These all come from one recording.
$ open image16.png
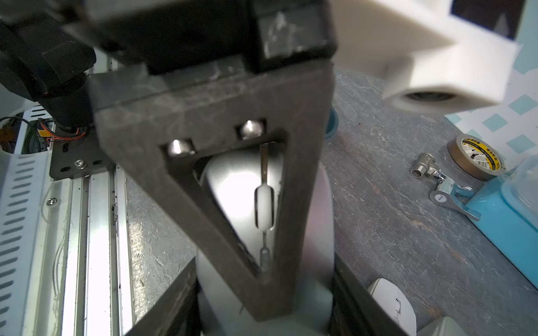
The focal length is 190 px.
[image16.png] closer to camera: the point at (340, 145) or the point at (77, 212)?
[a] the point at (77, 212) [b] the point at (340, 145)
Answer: a
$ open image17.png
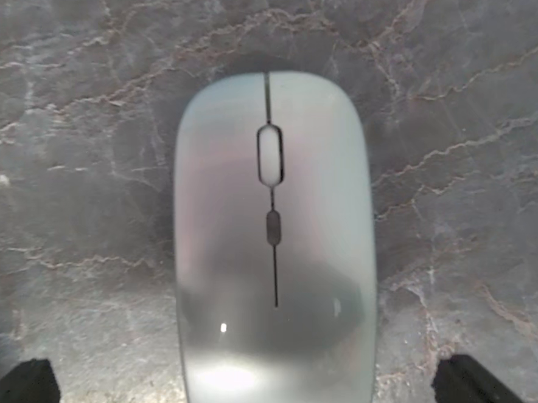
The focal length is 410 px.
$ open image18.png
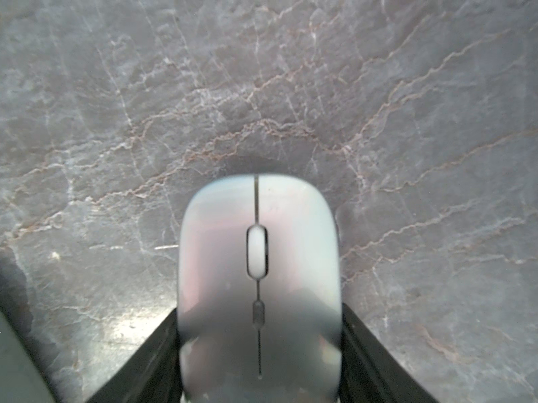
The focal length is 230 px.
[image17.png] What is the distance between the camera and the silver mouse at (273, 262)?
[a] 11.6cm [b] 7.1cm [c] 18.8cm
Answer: a
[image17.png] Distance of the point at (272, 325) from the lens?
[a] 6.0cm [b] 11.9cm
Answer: b
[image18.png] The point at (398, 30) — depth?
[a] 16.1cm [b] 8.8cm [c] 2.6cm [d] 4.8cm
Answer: b
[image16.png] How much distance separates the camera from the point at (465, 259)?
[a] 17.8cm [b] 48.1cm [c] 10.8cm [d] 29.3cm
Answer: d
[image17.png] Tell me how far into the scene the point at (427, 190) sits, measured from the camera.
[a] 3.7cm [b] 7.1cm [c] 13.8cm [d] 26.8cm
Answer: c
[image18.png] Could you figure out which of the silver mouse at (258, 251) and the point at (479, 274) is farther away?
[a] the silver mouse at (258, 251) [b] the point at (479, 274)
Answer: b
